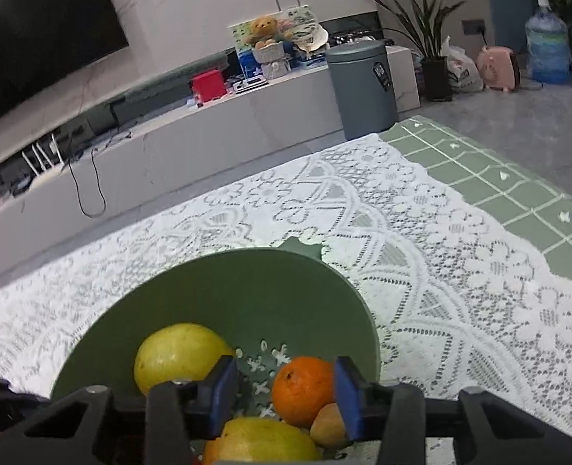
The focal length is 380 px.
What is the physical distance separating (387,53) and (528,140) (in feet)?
2.36

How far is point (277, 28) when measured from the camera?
5.524 ft

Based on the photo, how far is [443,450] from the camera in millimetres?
188

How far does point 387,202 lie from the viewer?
0.42 metres

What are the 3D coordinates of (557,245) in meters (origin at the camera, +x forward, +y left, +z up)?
(0.290, -0.243, -0.005)

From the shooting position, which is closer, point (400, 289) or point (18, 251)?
point (400, 289)

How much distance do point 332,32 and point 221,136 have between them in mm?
801

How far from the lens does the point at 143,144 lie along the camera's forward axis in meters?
1.61

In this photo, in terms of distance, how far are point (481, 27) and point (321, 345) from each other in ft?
7.87

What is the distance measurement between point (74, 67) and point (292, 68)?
102.2 centimetres

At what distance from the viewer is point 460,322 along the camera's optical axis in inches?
10.24

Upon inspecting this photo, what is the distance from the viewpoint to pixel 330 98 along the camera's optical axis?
1.70 m

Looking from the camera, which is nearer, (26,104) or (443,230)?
(443,230)

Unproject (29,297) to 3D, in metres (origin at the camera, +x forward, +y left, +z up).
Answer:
(0.486, 0.381, -0.087)

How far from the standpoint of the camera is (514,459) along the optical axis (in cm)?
5.3

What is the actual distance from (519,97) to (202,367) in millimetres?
2108

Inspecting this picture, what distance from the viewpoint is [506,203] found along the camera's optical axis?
357 mm

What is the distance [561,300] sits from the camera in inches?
9.62

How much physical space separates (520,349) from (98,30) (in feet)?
6.15

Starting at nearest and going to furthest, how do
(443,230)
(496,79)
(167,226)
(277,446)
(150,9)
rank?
(277,446), (443,230), (167,226), (150,9), (496,79)

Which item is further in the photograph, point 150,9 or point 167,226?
point 150,9

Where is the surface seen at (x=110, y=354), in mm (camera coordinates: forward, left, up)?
(244, 123, -83)

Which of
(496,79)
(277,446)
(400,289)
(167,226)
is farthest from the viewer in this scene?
(496,79)
